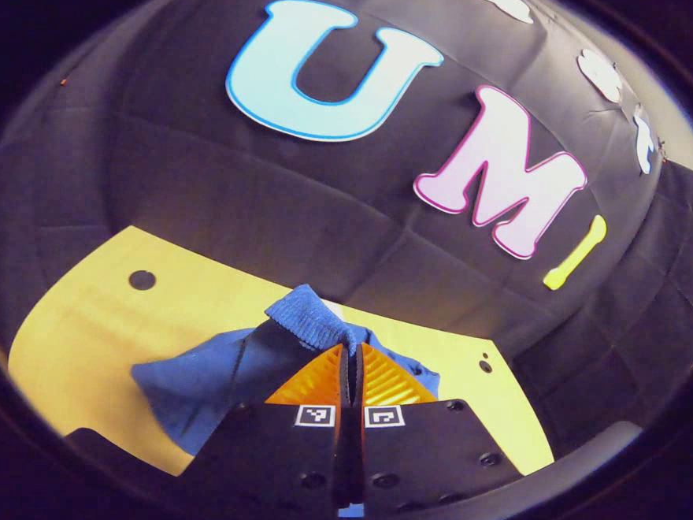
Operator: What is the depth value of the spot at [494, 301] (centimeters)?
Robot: 59.4 cm.
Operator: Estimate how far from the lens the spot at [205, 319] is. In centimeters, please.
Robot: 37.4 cm.
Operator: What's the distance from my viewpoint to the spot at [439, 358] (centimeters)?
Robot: 54.3 cm.
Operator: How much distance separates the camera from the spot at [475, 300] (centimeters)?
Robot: 59.2 cm.
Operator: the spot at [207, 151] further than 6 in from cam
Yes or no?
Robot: Yes.
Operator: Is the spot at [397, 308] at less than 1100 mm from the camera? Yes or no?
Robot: Yes.
